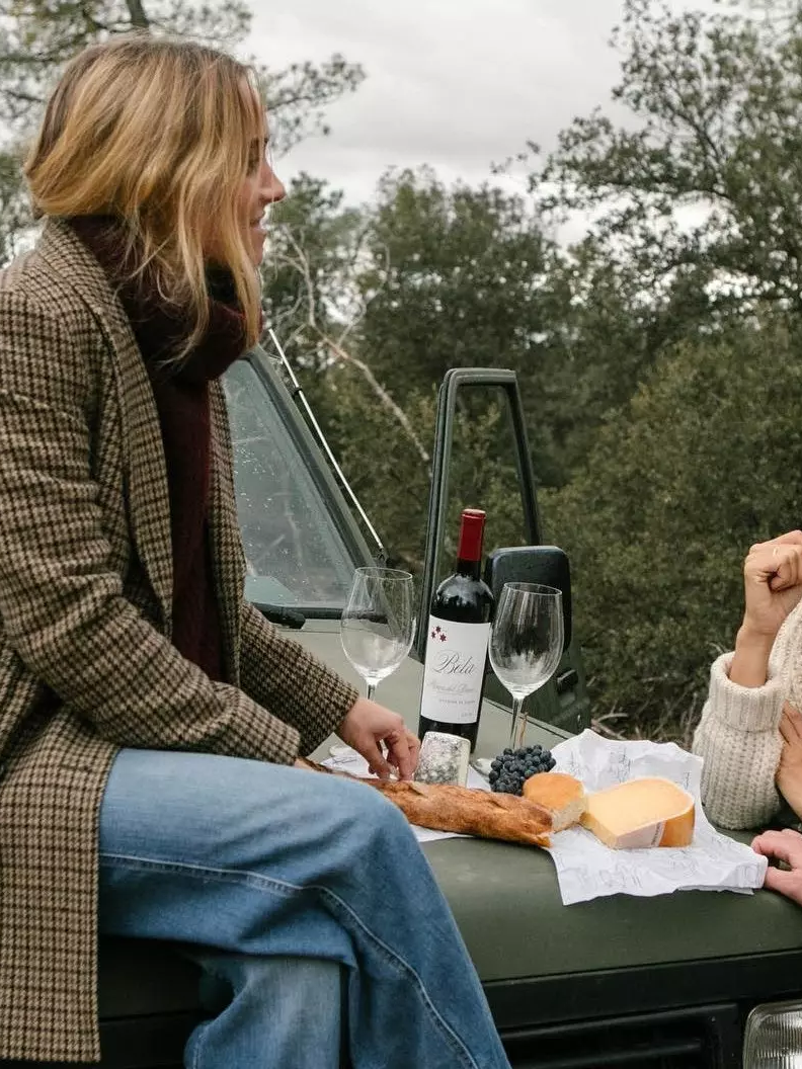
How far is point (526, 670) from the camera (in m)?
2.770
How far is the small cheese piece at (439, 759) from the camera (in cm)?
258.2
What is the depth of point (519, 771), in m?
2.594
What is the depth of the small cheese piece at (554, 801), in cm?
251.0
